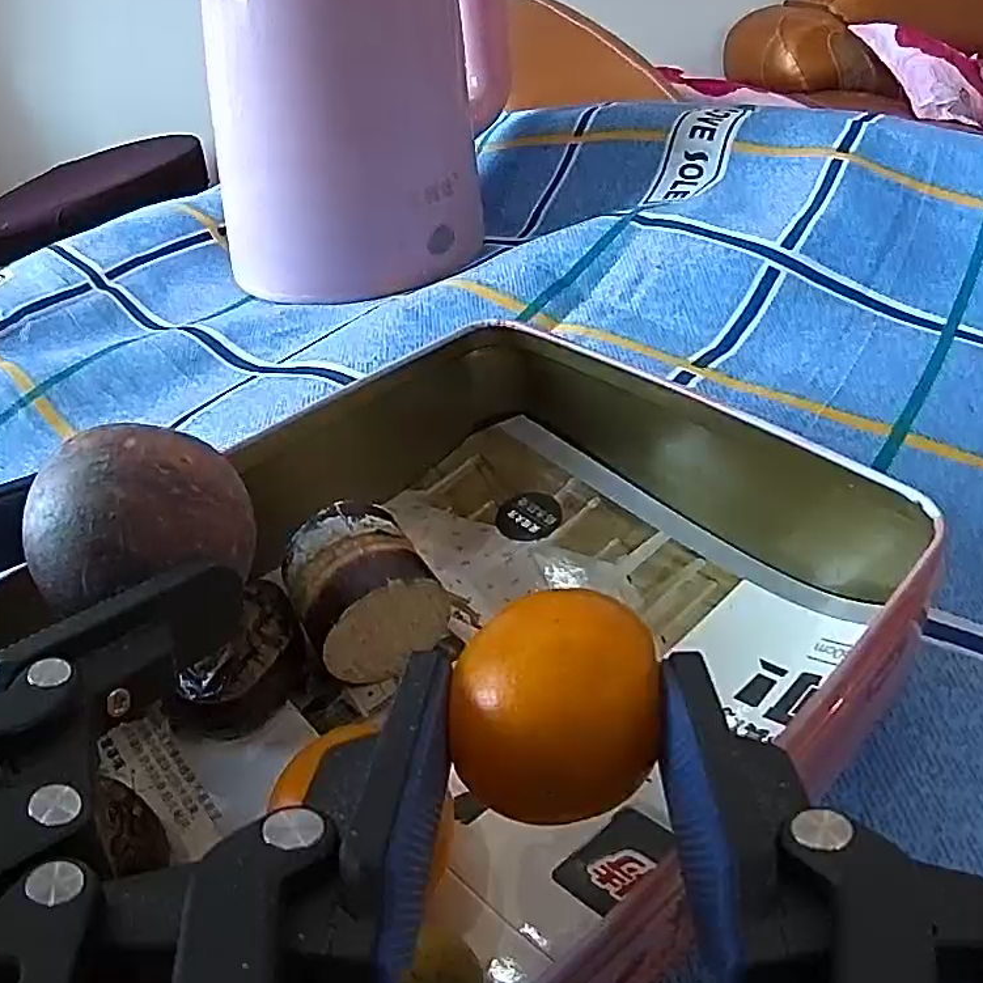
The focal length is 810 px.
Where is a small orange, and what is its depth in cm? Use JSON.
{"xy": [555, 690], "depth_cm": 10.7}
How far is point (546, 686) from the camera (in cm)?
10.7
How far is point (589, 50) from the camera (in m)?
1.07
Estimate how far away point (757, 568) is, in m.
0.20
